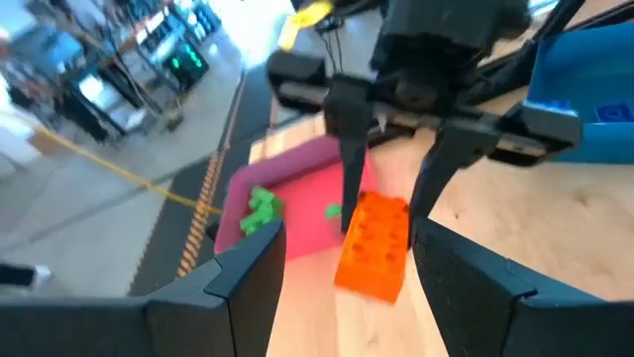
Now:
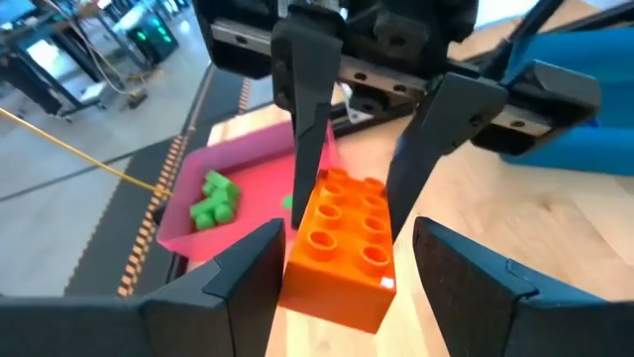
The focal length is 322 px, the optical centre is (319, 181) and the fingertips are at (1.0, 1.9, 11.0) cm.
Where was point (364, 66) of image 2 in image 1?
[392, 110]
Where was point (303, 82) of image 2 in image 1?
[347, 132]
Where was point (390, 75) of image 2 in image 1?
[413, 116]
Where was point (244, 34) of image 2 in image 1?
[301, 92]
